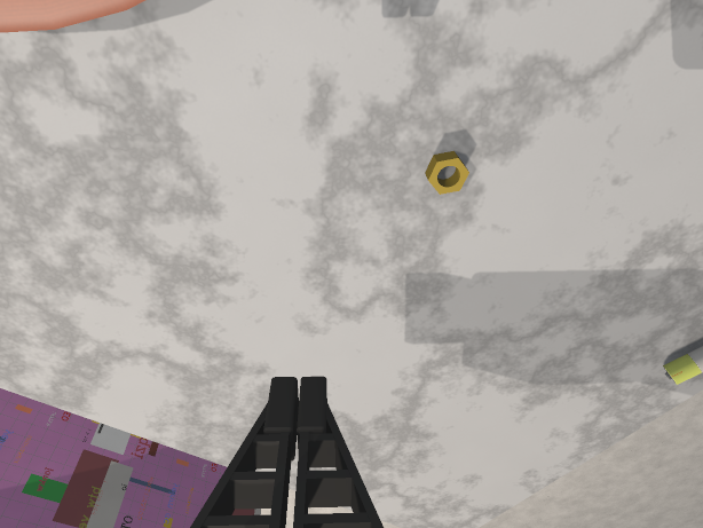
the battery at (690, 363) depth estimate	23.8 centimetres
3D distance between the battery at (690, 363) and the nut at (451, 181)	16.1 centimetres
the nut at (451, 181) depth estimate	17.9 centimetres
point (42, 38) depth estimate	14.8 centimetres
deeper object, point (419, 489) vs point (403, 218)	point (419, 489)
